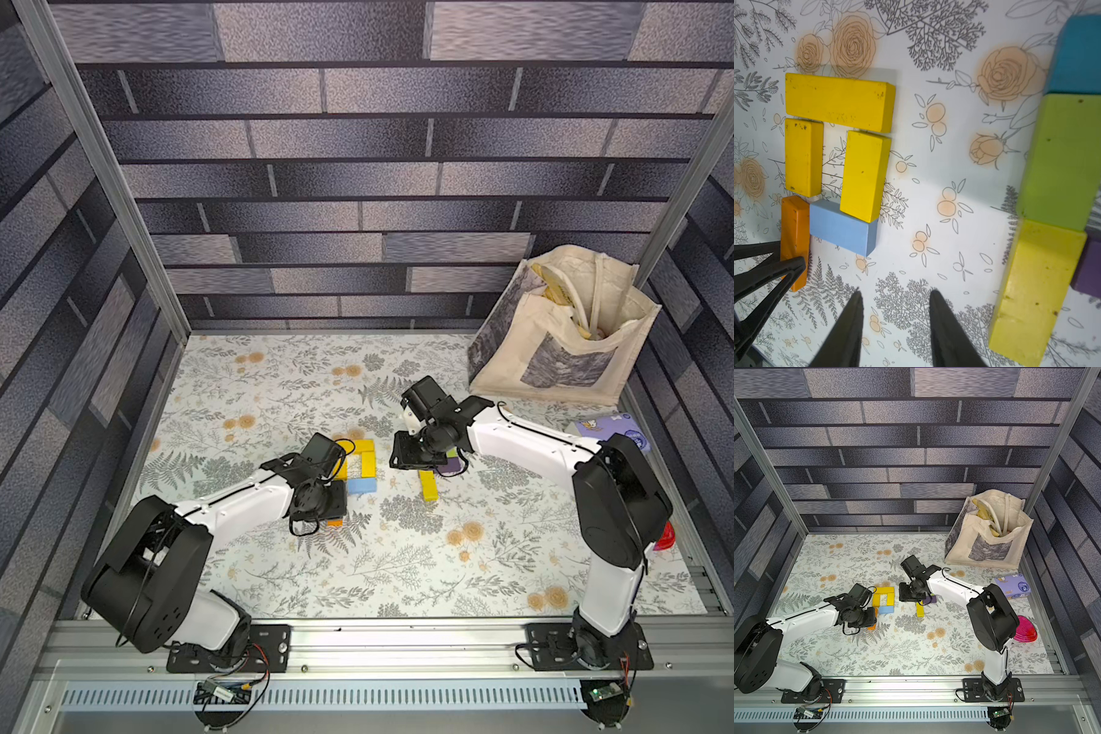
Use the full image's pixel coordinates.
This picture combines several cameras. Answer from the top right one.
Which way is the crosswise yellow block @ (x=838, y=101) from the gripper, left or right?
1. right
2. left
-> 2. left
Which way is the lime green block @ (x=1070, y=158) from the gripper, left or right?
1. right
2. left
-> 1. right
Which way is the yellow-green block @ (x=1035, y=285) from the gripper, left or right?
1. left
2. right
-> 2. right
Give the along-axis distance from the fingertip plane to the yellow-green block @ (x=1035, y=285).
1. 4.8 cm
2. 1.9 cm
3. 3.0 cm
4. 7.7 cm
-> 2. 1.9 cm
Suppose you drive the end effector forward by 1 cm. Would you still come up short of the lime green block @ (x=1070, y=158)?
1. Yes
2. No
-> 1. Yes
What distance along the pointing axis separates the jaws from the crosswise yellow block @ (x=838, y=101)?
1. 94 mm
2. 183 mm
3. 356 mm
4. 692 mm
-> 1. 94 mm
